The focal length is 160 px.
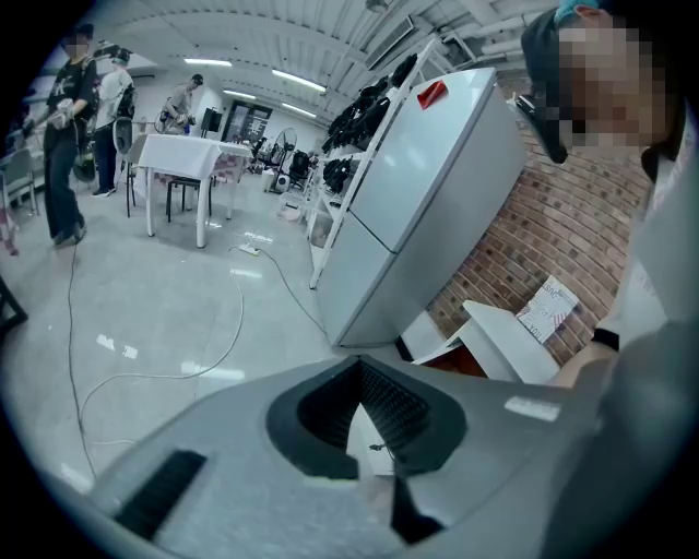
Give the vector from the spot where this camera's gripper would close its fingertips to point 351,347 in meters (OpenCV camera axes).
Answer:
(-0.024, 0.414, 0.890)

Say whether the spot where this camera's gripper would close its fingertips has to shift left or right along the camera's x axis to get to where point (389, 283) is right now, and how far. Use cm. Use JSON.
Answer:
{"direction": "right", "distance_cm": 15.1}

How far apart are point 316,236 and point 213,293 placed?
97.1 centimetres

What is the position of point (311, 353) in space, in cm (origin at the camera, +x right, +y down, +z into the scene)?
(-23.0, 43.3, 84.1)

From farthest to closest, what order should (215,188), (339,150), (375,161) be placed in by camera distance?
(215,188)
(339,150)
(375,161)

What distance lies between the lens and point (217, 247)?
1.119 metres

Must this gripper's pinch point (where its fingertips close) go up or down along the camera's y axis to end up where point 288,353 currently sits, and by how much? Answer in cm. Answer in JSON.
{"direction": "down", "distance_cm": 35.8}

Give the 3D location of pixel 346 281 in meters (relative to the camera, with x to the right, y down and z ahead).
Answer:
(-0.036, 0.034, 0.854)

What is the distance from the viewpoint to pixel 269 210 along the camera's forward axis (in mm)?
2212

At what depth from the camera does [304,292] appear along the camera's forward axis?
121.2cm

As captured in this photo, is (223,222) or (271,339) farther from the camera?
(223,222)

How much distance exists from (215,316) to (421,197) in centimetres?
111.0

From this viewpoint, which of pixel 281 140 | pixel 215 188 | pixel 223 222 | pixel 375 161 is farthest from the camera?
pixel 281 140

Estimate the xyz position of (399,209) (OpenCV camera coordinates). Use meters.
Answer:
(0.174, -0.252, 0.595)

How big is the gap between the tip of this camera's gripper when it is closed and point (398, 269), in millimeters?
605

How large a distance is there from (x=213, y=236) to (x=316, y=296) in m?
1.086

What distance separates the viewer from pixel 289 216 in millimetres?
2148

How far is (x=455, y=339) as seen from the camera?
38.7 cm

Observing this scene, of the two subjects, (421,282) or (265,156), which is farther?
(265,156)

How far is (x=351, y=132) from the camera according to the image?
104.0cm

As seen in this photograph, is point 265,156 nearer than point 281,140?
No

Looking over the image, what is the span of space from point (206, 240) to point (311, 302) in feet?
3.474

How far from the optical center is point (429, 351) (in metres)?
0.965

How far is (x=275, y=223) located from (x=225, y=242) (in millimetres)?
836

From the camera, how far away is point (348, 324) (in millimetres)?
821

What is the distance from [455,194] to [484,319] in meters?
0.478

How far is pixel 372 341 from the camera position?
1.048m
